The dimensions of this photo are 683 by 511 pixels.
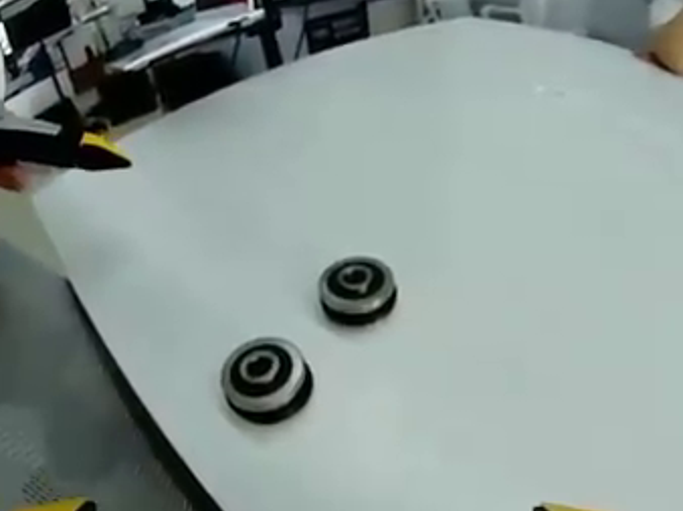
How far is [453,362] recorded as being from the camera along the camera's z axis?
0.209 meters

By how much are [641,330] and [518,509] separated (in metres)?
0.136

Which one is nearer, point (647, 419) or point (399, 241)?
point (647, 419)

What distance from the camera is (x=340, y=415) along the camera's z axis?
19.3cm

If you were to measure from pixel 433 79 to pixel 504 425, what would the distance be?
0.524 meters

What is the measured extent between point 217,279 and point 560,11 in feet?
8.088

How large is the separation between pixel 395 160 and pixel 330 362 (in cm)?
22.7

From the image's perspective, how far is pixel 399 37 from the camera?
0.870m

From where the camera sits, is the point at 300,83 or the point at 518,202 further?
the point at 300,83

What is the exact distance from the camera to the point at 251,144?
458mm

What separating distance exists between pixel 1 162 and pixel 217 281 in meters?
0.210

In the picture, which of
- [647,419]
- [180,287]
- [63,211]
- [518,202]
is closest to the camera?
[647,419]

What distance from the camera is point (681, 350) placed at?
0.190 metres

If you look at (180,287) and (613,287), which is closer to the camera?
(613,287)

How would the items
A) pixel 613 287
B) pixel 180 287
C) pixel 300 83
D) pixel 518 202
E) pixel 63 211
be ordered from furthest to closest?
1. pixel 300 83
2. pixel 63 211
3. pixel 518 202
4. pixel 180 287
5. pixel 613 287

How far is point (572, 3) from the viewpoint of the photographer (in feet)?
5.884

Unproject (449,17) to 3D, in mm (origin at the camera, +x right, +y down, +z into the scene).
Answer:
(641, -1404, 2176)

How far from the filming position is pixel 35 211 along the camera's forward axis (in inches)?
17.41

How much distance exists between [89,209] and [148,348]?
25.4 centimetres

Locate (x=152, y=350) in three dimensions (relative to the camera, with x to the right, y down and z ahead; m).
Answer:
(-0.115, 0.057, 0.238)

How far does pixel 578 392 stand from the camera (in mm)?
184

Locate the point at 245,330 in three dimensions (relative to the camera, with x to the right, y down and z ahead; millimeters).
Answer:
(-56, 44, 244)

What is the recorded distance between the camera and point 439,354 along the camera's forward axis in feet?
0.703
